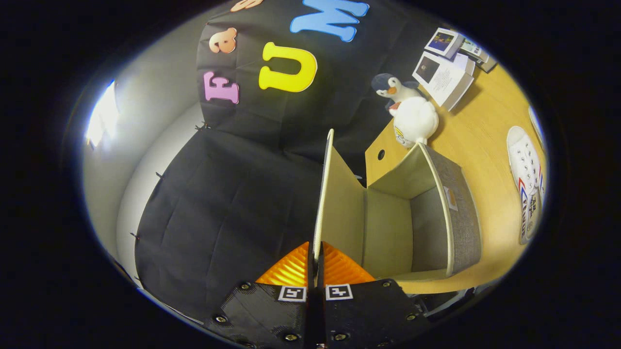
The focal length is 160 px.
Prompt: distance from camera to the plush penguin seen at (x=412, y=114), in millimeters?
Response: 362 mm.

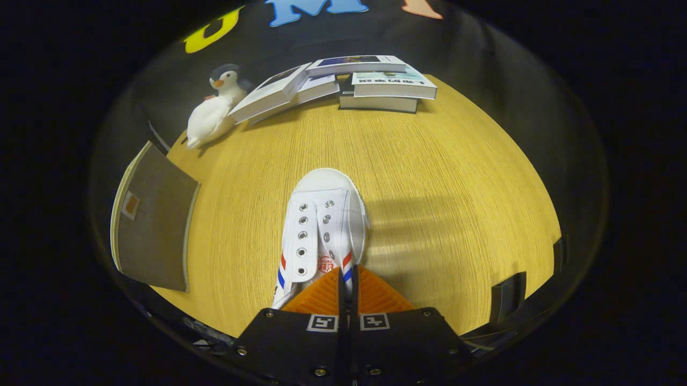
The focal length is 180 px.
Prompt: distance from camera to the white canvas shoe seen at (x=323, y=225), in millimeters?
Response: 160 mm.

